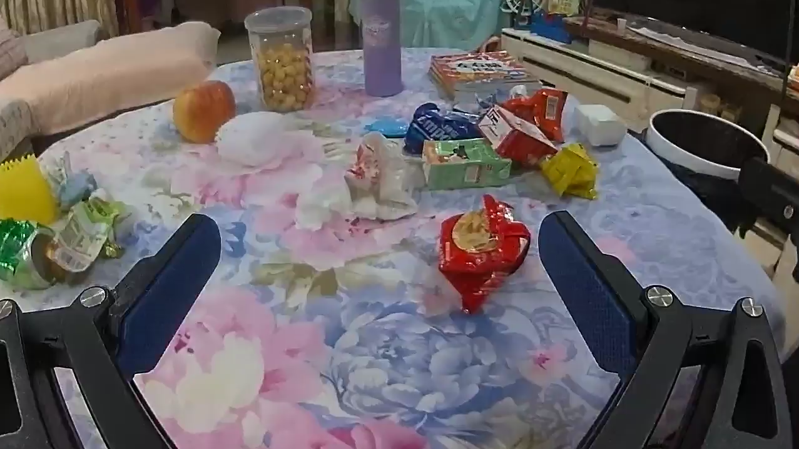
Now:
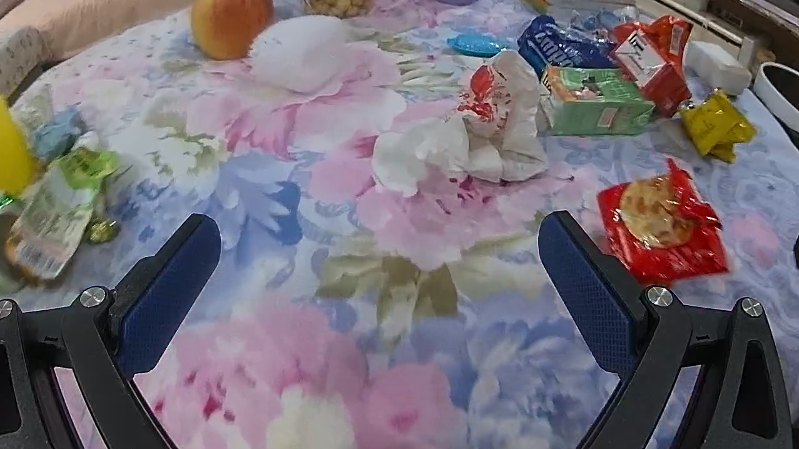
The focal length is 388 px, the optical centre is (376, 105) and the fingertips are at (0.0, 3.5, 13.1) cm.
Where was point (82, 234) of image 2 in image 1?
[100, 249]
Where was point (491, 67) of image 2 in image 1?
[363, 143]
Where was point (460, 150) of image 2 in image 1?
[347, 199]
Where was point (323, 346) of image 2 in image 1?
[251, 310]
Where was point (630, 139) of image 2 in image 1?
[494, 189]
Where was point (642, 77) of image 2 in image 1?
[495, 142]
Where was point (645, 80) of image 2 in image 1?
[497, 144]
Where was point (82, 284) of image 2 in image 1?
[92, 284]
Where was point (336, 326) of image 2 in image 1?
[260, 300]
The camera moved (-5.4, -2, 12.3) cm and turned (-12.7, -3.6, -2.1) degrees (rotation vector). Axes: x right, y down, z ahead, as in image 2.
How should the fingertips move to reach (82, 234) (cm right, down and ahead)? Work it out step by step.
Match in image 1: (100, 249)
Lens distortion: too large to triangulate
Estimated depth ≈ 16.5 cm
Right of the camera ≈ -16.9 cm
Down from the camera ≈ 7.4 cm
From the fingertips = (right, down, depth) - fingertips = (-16.9, 7.4, 16.5) - (0.0, 3.5, 13.1) = (-16.9, 3.9, 3.4) cm
Is that point where the fingertips would close? no
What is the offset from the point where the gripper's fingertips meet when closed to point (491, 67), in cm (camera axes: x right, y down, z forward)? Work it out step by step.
Match in image 1: (363, 143)
Lens distortion: small
Corrected for the turn = (363, 143) rotated by (12.7, 3.6, 2.1) degrees = (388, 57)
Disparity in x = 388 - 491 = -103 px
Pixels from centre = 388 - 376 = 12 px
Depth = (focal length × move right - pixels from centre × move ahead) / disparity = (388 × (-5.4) - 12 × 12.3) / (-103) = (-2095.2 - 147.6) / (-103) = -2242.8 / (-103) = 21.8 cm
Right of the camera ≈ 6.7 cm
Down from the camera ≈ -2.2 cm
From the fingertips = (right, down, depth) - fingertips = (6.7, -2.2, 21.8) - (0.0, 3.5, 13.1) = (6.7, -5.7, 8.7) cm
Is that point where the fingertips would close? no
